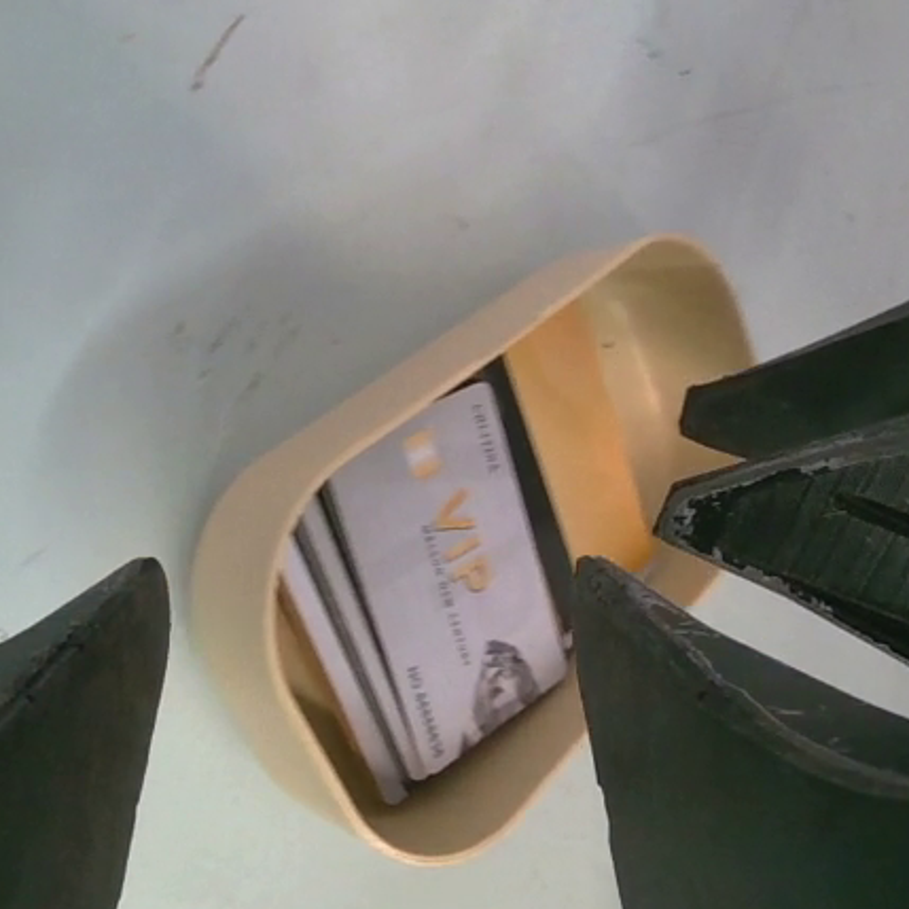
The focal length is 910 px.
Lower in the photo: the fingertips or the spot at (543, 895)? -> The spot at (543, 895).
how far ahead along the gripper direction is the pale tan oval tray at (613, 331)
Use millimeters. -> About 144mm.
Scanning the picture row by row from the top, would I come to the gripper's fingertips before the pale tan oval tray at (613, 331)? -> No.
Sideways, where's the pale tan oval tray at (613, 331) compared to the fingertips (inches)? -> Right 3.1in.
